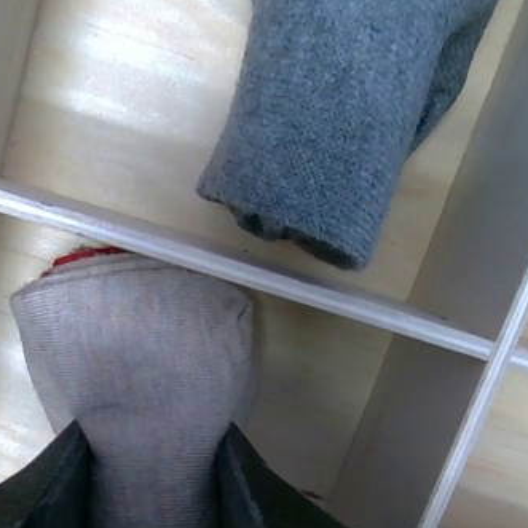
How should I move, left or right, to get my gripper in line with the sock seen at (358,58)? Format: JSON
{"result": "right"}
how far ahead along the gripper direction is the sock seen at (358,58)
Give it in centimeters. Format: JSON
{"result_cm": 1.5}
